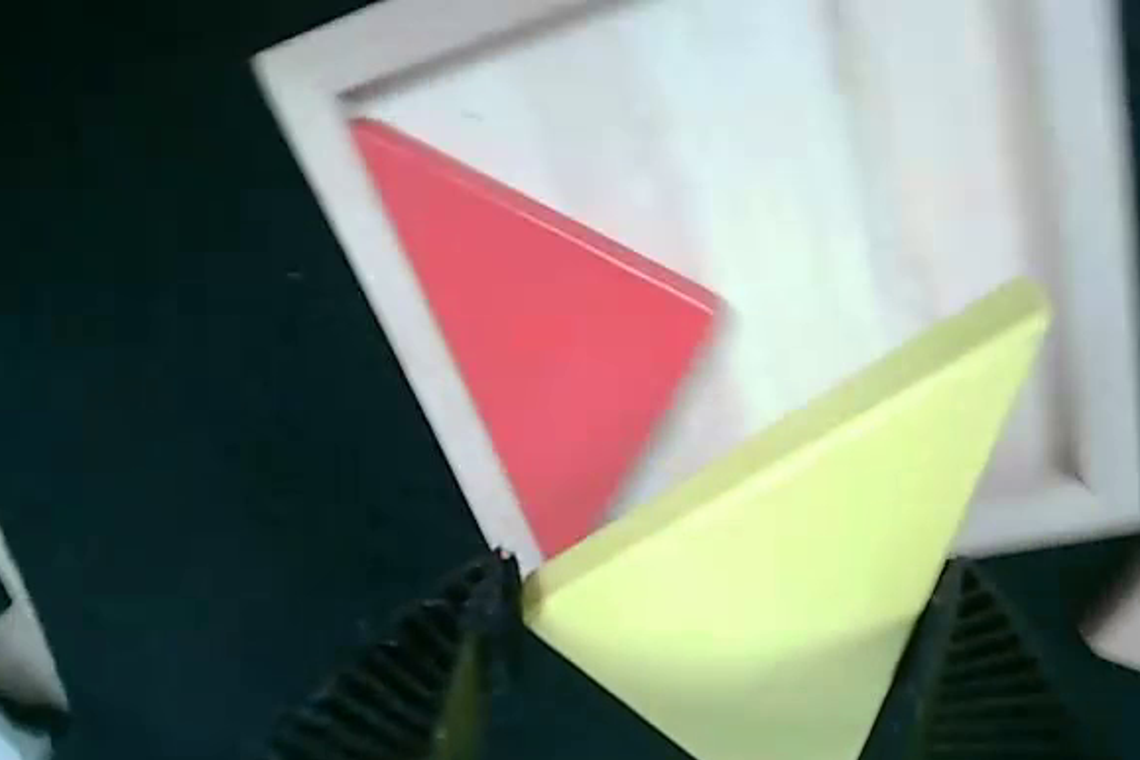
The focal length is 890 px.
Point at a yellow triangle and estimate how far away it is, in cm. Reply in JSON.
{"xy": [794, 601], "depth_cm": 11.7}
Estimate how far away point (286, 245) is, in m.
0.164
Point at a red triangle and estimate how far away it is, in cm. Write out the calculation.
Position in the image: (530, 325)
Edges: (445, 341), (636, 254)
Apparent size = √((636 - 445)² + (341 - 254)²) = 210 px
True size ≈ 3.9 cm
Depth = focal length · true size / apparent size = 890 · 3.9 / 210 = 16.5 cm
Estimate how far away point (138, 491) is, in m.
0.195
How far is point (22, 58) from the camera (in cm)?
15.1
